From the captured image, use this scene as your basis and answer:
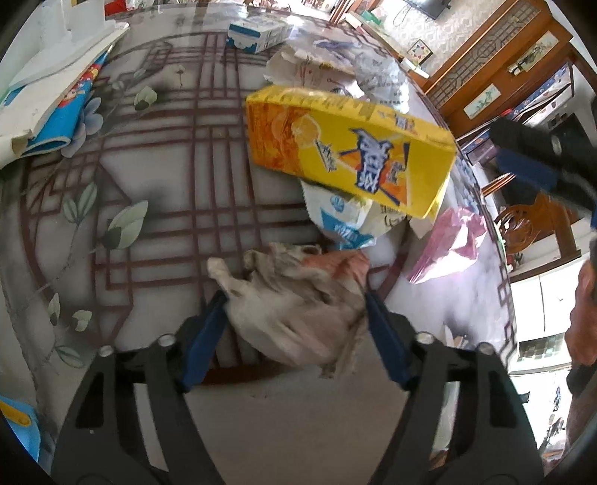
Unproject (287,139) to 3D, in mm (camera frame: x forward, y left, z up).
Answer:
(141, 6, 62)

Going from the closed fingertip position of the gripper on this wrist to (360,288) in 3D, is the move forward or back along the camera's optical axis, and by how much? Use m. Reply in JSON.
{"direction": "back", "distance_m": 0.021}

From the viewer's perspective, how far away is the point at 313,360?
0.100 meters

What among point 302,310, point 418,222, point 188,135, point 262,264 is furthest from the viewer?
point 418,222

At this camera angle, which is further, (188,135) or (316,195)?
(188,135)

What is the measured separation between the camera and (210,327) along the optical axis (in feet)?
0.286

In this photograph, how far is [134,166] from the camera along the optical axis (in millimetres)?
138

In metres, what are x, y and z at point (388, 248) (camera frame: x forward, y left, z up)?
(0.192, -0.082, -0.013)

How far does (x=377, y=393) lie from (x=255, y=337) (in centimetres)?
12.0

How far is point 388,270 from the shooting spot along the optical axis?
184 millimetres

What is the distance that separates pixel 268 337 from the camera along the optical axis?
3.96 inches

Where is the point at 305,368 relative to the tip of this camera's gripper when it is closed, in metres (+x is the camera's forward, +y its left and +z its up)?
(0.004, -0.006, -0.054)

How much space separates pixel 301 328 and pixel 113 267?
0.122 metres

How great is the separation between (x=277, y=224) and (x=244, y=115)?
0.111 m

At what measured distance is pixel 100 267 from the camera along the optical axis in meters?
0.108

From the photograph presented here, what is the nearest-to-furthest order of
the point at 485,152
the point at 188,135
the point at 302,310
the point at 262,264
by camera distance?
the point at 302,310 < the point at 262,264 < the point at 188,135 < the point at 485,152

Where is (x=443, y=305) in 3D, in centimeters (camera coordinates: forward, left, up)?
(19.6, -15.3, -7.5)

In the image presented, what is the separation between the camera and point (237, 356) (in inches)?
4.86

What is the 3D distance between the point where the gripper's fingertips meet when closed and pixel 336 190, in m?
0.072

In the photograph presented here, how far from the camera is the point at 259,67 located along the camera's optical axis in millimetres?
225

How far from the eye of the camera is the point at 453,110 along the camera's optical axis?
1.743 metres

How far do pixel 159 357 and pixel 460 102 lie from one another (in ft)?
8.936

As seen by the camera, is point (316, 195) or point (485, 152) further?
point (485, 152)

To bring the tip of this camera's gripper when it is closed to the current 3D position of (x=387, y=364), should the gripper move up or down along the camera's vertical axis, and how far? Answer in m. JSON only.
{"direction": "down", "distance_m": 0.018}

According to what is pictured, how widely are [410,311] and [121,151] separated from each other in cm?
28.2

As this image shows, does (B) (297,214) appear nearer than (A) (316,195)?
No

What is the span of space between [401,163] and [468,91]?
8.448 ft
